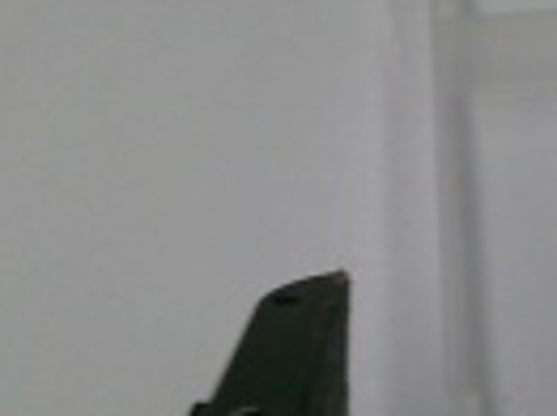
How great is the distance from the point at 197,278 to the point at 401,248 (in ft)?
0.125

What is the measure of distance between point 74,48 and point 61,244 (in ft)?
0.173

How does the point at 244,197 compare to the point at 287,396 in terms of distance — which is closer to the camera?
the point at 287,396

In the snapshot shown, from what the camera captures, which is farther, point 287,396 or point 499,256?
point 499,256

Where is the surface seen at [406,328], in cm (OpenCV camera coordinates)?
(2.2, 2.1, 15.8)

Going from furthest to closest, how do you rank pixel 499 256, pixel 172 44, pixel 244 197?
pixel 172 44 > pixel 244 197 > pixel 499 256

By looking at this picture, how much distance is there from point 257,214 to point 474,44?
5.8cm

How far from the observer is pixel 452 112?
182 millimetres

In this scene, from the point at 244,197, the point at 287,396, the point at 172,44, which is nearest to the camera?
the point at 287,396

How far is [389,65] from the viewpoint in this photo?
0.636 feet

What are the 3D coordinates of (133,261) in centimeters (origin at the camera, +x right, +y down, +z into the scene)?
(-2.6, 1.0, 17.9)

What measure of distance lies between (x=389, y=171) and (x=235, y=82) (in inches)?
1.64

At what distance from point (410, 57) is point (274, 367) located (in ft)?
0.397

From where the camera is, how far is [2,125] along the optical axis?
0.207 m

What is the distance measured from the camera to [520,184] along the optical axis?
0.556ft

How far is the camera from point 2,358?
173mm

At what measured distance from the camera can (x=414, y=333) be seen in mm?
157

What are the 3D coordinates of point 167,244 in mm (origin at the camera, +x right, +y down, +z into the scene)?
(-20, 7, 180)

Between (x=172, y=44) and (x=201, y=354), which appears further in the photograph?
(x=172, y=44)

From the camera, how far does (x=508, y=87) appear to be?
0.601 feet

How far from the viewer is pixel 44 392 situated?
0.548 feet

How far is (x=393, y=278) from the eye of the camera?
0.538ft
